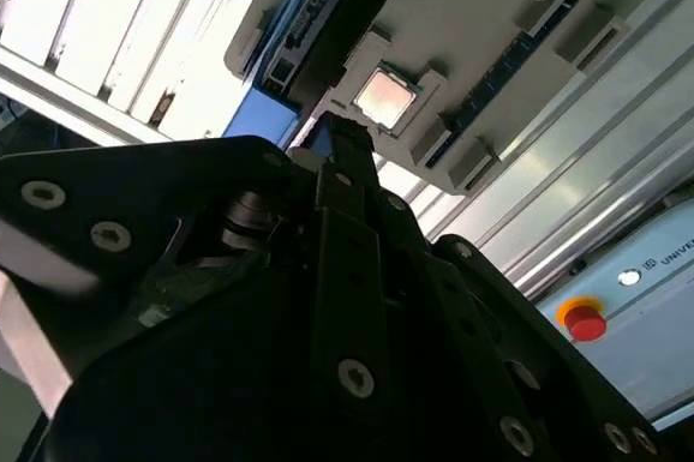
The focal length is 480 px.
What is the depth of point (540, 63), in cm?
31.4
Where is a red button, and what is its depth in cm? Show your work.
Position in the image: (586, 323)
Opposite edges: (574, 307), (596, 339)
Size in pixels = √((596 − 574)² + (339 − 307)²) = 39 px
Physical size ≈ 3.0 cm
Distance = focal length × physical size ÷ size in pixels = 480 × 3.0 ÷ 39 = 36.9 cm
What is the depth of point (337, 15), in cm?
16.0
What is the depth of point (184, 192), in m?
0.090
